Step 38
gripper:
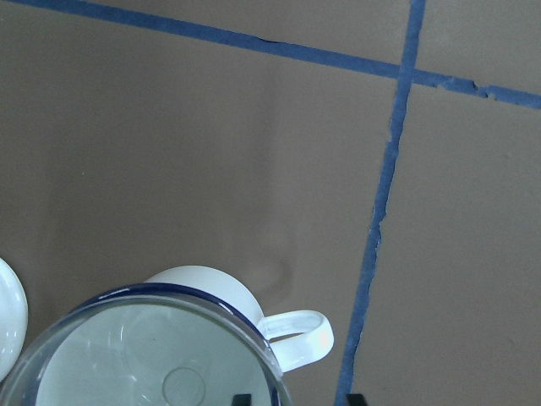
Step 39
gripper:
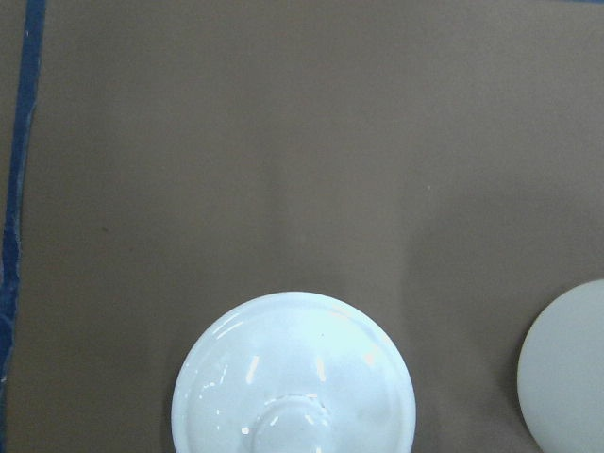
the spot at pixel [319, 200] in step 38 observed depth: 10.3 inches.
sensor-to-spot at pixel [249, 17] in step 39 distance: 8.7 inches.
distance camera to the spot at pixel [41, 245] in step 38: 10.1 inches.
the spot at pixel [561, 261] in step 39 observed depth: 8.5 inches.
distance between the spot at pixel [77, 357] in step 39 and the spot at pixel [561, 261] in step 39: 9.4 inches.
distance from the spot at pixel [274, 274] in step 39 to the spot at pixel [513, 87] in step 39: 6.0 inches.
